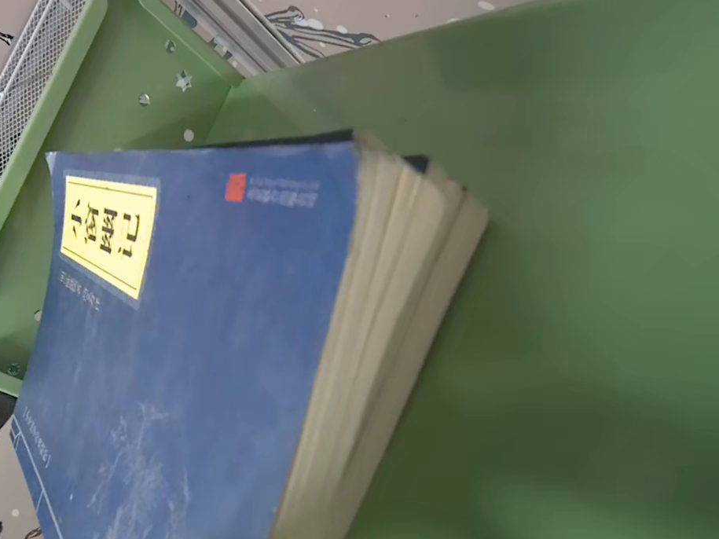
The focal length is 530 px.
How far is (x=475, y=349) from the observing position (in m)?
0.138

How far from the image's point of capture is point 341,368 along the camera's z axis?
0.324 ft

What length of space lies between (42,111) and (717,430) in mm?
257

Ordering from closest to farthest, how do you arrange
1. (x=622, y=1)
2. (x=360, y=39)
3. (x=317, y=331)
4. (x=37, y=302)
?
(x=317, y=331) → (x=622, y=1) → (x=37, y=302) → (x=360, y=39)

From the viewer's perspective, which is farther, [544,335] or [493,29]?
[493,29]

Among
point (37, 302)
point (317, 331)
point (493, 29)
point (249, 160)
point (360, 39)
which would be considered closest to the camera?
point (317, 331)

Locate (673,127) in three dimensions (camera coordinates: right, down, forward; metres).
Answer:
(0.062, -0.026, 0.136)

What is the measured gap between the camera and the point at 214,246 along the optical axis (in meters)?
0.122

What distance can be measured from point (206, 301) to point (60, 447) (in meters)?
0.095

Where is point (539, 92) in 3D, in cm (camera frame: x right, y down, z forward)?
(4.3, -4.2, 16.3)

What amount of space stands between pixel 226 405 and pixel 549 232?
8.4cm

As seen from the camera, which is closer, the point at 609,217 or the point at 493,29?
the point at 609,217

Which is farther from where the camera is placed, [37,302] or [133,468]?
[37,302]

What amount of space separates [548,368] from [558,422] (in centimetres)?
1.1

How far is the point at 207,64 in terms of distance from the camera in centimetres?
28.6

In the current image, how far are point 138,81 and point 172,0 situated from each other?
44.4 centimetres

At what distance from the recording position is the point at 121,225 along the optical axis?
163 millimetres

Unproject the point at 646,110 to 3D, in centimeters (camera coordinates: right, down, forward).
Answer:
(5.9, -3.1, 14.2)

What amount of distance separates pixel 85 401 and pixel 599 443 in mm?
142

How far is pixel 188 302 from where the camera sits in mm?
125

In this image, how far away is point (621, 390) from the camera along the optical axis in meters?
0.117

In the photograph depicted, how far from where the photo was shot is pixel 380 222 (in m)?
0.100

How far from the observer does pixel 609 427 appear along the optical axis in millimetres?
114
